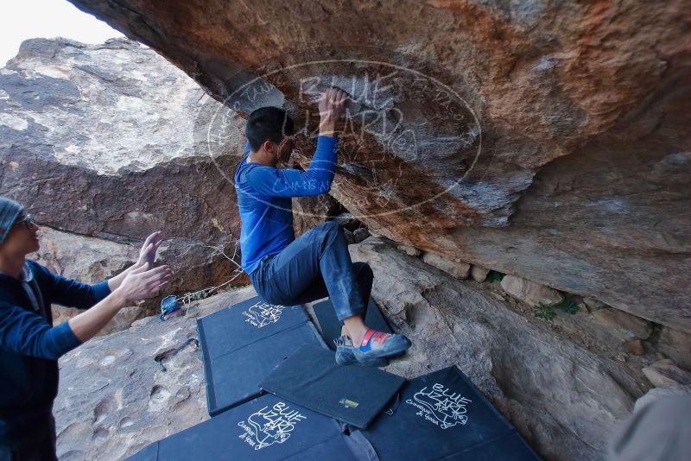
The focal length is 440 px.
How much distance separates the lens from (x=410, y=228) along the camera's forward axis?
11.2 feet

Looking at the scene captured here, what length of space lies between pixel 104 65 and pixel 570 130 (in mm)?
5499

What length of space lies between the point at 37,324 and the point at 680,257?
2.77m

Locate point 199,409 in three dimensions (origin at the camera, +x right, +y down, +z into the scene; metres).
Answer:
(-0.90, 1.10, 2.70)

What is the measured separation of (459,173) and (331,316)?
5.33ft

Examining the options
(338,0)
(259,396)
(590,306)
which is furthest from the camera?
(590,306)

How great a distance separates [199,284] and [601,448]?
3773mm

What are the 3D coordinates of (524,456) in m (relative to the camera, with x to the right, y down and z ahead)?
(0.80, 1.00, 1.95)

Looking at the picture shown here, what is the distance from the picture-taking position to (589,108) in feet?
4.61

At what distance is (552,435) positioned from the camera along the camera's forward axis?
2154 millimetres

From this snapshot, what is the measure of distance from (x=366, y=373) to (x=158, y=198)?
9.74 ft

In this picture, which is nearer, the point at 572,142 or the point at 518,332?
the point at 572,142

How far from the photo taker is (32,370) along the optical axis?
172 cm

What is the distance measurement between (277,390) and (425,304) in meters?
1.22

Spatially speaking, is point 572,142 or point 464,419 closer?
point 572,142

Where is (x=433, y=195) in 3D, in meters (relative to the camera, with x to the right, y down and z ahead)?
(0.53, -0.21, 2.63)

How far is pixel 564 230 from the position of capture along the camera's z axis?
2.34m

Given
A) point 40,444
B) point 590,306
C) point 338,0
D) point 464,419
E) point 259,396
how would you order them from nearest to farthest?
point 338,0
point 40,444
point 464,419
point 259,396
point 590,306

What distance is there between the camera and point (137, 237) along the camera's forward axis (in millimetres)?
4461

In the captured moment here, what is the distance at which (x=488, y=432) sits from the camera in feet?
6.82

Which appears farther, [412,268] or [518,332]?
[412,268]

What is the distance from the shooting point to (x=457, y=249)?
3.30 m

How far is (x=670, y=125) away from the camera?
142 cm
